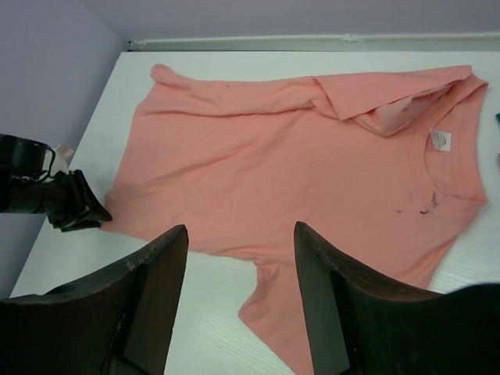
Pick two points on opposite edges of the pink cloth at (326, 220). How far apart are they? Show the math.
Actual size ≈ 61.1 cm
Opposite edges: (114, 219), (470, 221)
Size in pixels = √((470 − 114)² + (221 − 219)²) = 356 px
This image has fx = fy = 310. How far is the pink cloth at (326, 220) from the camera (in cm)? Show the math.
Distance = focal length × actual size ÷ size in pixels = 310 × 61.1 ÷ 356 = 53.2 cm
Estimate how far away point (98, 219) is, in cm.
59.7
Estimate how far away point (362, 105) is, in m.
0.45
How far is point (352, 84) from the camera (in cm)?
46.9
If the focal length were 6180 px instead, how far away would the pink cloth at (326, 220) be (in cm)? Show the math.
Distance = focal length × actual size ÷ size in pixels = 6180 × 61.1 ÷ 356 = 1060.7 cm
